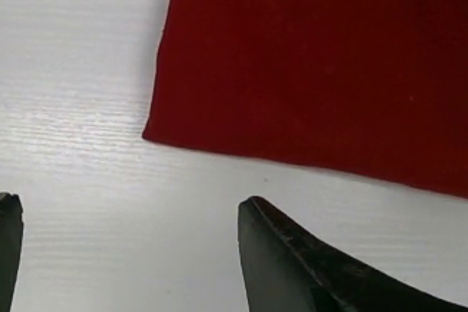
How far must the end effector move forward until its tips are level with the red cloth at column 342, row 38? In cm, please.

14.1 centimetres

